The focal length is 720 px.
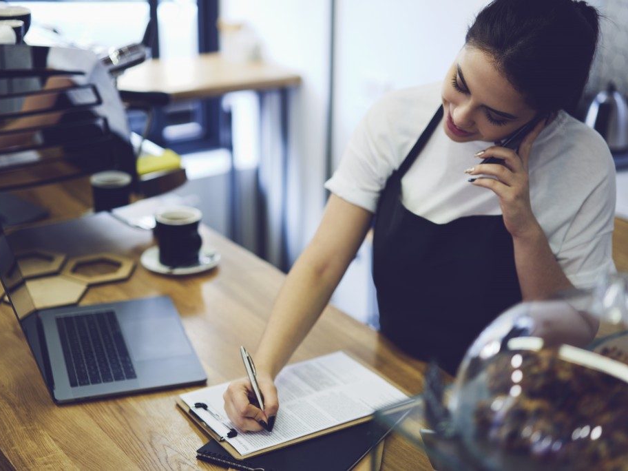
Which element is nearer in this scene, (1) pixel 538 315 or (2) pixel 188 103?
(1) pixel 538 315

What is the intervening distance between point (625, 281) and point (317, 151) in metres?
2.37

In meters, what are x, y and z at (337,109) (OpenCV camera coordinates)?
(0.09, -0.50, 2.88)

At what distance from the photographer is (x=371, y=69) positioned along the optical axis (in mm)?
2688

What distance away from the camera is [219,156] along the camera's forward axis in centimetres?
346

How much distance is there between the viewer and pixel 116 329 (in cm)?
130

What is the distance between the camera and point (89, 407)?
3.60 ft

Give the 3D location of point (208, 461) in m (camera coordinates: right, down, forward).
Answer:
(-0.14, 0.30, 0.97)

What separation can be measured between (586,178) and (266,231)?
2.27 meters

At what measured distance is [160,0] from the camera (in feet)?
10.2

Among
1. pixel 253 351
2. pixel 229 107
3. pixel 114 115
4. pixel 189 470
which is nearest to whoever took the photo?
pixel 189 470

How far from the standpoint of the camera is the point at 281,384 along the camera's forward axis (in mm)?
1144

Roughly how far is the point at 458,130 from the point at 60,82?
30.9 inches

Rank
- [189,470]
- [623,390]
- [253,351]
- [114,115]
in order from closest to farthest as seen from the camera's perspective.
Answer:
[623,390] < [189,470] < [253,351] < [114,115]

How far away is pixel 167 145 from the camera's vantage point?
337cm

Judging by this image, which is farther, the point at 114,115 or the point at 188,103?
the point at 188,103

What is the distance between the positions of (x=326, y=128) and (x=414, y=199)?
5.34ft

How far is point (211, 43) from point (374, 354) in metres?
2.49

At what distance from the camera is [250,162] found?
339cm

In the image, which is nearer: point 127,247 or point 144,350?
point 144,350

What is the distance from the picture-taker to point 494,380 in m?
0.63

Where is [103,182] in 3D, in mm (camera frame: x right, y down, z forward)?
(-463, -117, 1589)

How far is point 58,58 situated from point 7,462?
0.78 m
